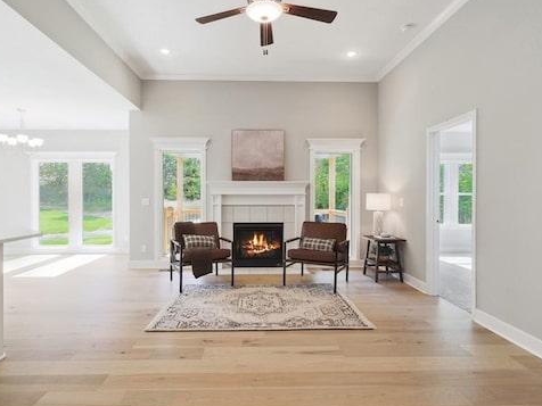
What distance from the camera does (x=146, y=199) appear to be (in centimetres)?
537

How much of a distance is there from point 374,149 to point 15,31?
4993 millimetres

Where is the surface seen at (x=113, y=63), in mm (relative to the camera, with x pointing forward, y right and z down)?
(4240, -2125, -1882)

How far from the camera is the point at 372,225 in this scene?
554cm

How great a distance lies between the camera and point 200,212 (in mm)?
5504

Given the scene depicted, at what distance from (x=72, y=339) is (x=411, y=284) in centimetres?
406

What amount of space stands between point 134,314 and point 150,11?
3.23m

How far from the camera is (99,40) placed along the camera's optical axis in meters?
3.88

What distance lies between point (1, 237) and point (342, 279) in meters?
4.02

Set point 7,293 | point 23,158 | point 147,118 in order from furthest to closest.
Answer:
point 23,158, point 147,118, point 7,293

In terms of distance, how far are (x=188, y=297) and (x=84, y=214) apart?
456 cm

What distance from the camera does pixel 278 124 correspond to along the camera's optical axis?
18.1 ft

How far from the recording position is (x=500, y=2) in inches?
114

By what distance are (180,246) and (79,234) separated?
4090mm

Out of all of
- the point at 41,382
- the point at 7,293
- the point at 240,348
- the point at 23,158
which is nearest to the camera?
the point at 41,382

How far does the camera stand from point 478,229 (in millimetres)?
3207

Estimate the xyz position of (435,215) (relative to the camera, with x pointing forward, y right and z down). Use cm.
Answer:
(408, 203, 15)

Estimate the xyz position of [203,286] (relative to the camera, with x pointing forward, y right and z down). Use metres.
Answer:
(4.40, -0.94, 1.14)

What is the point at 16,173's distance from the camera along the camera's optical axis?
6.87m

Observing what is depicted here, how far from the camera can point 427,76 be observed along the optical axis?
4.08m

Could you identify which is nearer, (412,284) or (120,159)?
(412,284)

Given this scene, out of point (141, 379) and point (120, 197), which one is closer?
point (141, 379)
